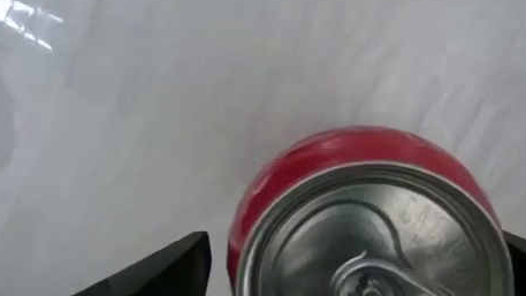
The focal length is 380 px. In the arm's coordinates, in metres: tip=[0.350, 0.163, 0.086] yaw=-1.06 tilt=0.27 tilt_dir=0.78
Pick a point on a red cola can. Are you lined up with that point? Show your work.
Red cola can: pixel (368, 260)
Spot straight below the gripper: (340, 252)
Gap right in the picture ≈ 0.005 m
Gap up in the picture ≈ 0.006 m (measured in the arm's xy plane; from this camera angle, the point appears below the landing spot)
Picture right, in the arm's axes = (cos(yaw), sin(yaw)) = (cos(-1.06), sin(-1.06)) = (0.489, -0.872)
Picture up, in the arm's axes = (-sin(yaw), cos(yaw)) = (0.872, 0.489)
Move = gap right × picture right + gap up × picture up = 0.005 × (0.489, -0.872) + 0.006 × (0.872, 0.489) = (0.008, -0.001) m
Target = tip + move = (0.350, 0.163) + (0.008, -0.001) = (0.358, 0.162) m
Length of the move = √(0.008² + (-0.001)²) = 0.008 m
Lined up (within 0.02 m)? 0.008 < 0.02, so yes
